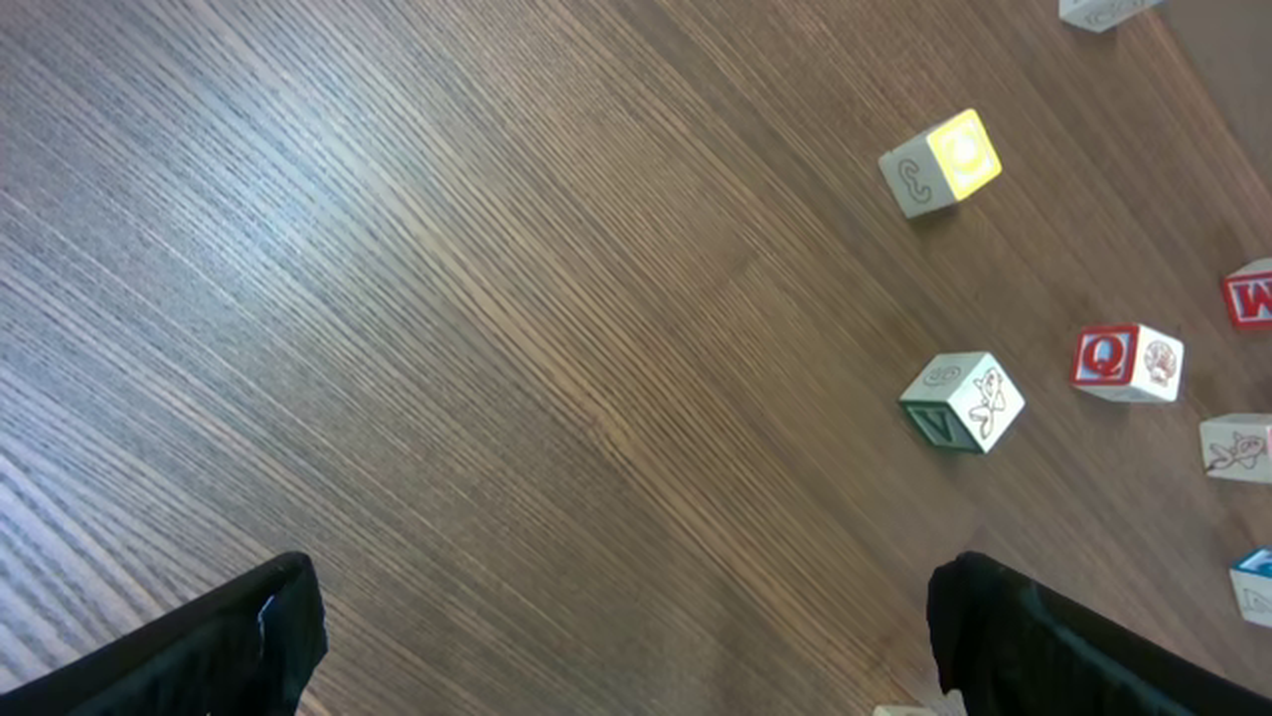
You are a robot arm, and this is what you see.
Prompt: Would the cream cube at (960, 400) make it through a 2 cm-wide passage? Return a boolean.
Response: False

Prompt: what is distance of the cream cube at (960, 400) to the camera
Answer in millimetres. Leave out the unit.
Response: 257

